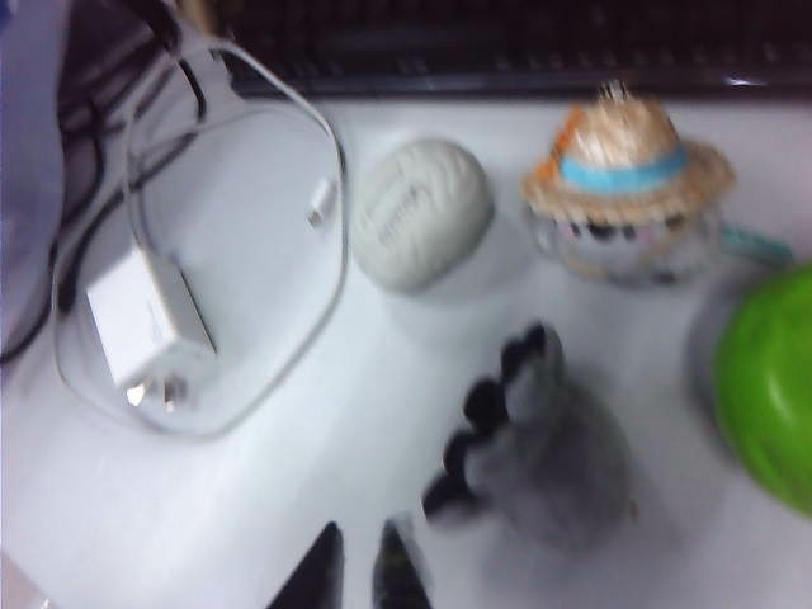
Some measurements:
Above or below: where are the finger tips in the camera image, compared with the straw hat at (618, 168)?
Below
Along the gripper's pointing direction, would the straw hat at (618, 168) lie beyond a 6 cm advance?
Yes
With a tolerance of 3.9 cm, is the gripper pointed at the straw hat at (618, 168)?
No
